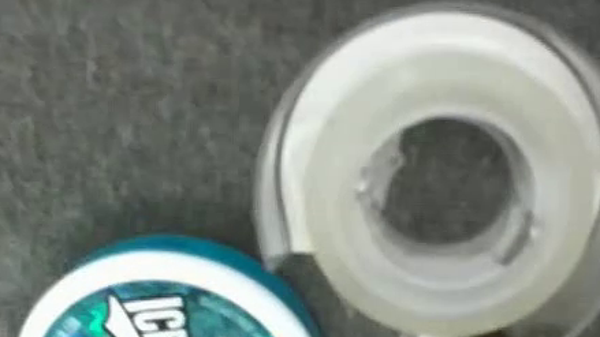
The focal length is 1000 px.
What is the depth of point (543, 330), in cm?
16.9
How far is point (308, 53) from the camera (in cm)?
23.2
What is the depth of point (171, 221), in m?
0.252
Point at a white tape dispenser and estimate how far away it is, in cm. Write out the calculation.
Location: (436, 63)
Endpoints: (388, 15), (496, 330)
Size in the image = sqrt((496 - 388)^2 + (330 - 15)^2) = 333 px
Actual size ≈ 5.4 cm
Distance = focal length * actual size / size in the image = 1000 * 5.4 / 333 = 16.2 cm
